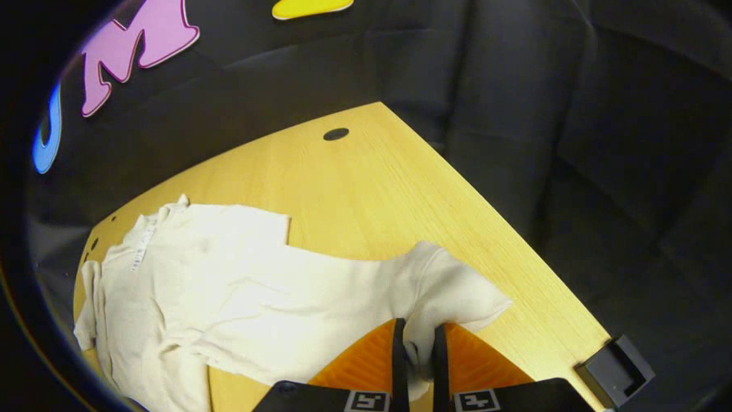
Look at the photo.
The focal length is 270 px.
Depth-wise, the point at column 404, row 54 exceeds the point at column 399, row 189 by 18.6 centimeters.
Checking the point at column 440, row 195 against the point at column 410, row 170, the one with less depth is the point at column 440, row 195.
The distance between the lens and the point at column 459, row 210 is 27.8 centimeters.
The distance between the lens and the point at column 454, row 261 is 17.2 centimeters.
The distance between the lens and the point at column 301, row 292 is 21.4 centimeters.
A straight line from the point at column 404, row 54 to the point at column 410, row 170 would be 38.0 centimeters long.
